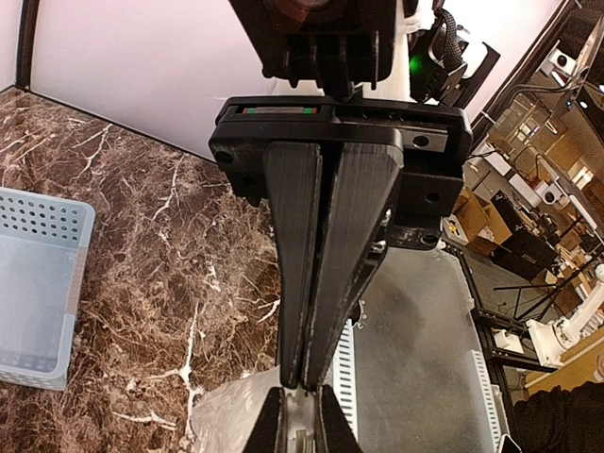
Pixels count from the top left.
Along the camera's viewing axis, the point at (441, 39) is 17 cm out.
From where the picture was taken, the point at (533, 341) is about 70 cm away.
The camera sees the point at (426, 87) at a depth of 19 cm.
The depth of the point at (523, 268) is 306 cm.
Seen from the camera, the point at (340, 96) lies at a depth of 11 cm.
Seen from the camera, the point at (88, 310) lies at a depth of 33 cm.
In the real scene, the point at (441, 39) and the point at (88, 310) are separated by 43 cm, point to point.
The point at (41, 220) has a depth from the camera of 32 cm.
